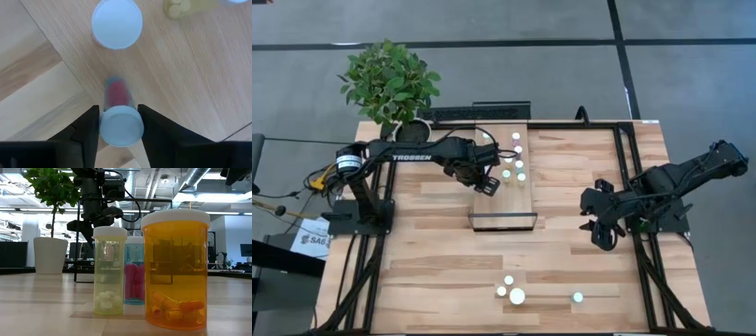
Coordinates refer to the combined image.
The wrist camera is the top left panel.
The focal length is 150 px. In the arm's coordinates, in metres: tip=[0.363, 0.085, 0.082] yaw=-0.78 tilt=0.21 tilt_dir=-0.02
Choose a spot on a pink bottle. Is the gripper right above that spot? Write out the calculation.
Pink bottle: pixel (118, 112)
Going straight down, the gripper lands at: (118, 111)
Error right in the picture ≈ -0.006 m
Error up in the picture ≈ 0.009 m
Picture right, in the arm's axes = (cos(yaw), sin(yaw)) = (cos(-0.78), sin(-0.78)) = (0.711, -0.703)
Picture up, in the arm's axes = (-sin(yaw), cos(yaw)) = (0.703, 0.711)
Move = error right * picture right + error up * picture up = -0.006 * (0.711, -0.703) + 0.009 * (0.703, 0.711) = (0.002, 0.011) m
Target = tip + move = (0.363, 0.085) + (0.002, 0.011) = (0.365, 0.096) m
Distance to move = sqrt(0.002^2 + 0.011^2) = 0.011 m
Lined up (within 0.02 m)? 0.011 < 0.02, so yes
